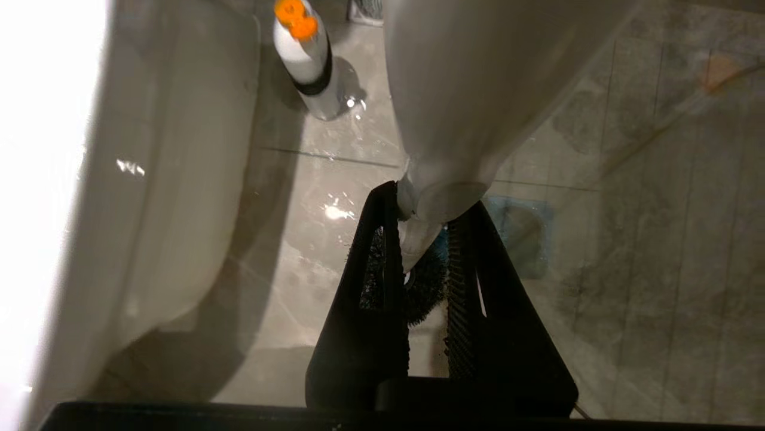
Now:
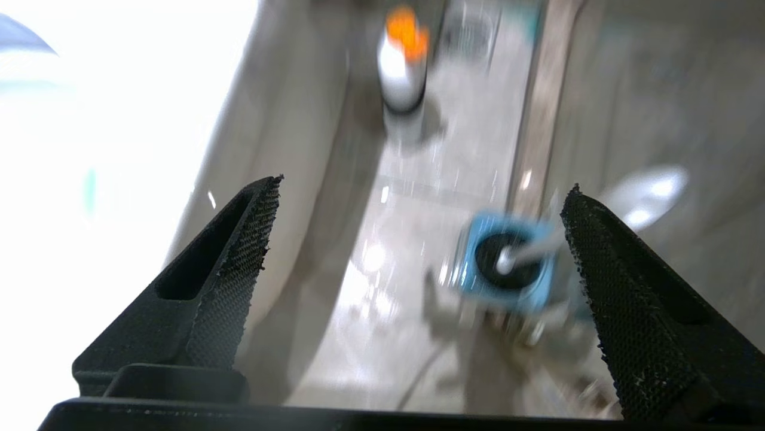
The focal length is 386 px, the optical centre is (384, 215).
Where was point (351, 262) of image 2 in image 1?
[285, 235]
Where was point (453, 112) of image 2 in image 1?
[371, 77]
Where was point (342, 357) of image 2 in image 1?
[287, 322]
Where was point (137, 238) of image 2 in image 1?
[37, 262]
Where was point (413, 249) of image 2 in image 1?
[343, 217]
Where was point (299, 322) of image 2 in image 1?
[242, 296]
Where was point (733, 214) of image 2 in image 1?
[623, 160]
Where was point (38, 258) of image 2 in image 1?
out of view
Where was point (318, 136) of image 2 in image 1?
[236, 116]
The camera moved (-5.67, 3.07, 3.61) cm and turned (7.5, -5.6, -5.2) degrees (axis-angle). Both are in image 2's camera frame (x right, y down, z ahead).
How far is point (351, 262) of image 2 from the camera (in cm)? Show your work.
Match in image 1: (285, 235)
Lens distortion: small
Corrected for the turn = (285, 235) rotated by (-7.5, 5.6, 5.2) degrees = (320, 278)
Parallax in x = 320 - 351 = -31 px
Pixels from centre = 320 - 384 = -64 px
Depth = (focal length * move right - pixels from centre * move ahead) / parallax = (386 * (-5.67) - (-64) * 3.61) / (-31) = (-2188.62 - (-231.04)) / (-31) = -1957.58 / (-31) = 63.1 cm
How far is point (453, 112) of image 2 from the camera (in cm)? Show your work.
Match in image 1: (371, 77)
Lens distortion: small
Corrected for the turn = (371, 77) rotated by (-7.5, 5.6, 5.2) degrees = (418, 132)
Parallax in x = 418 - 453 = -35 px
Pixels from centre = 418 - 384 = 34 px
Depth = (focal length * move right - pixels from centre * move ahead) / parallax = (386 * (-5.67) - 34 * 3.61) / (-35) = (-2188.62 - 122.74) / (-35) = -2311.36 / (-35) = 66.0 cm
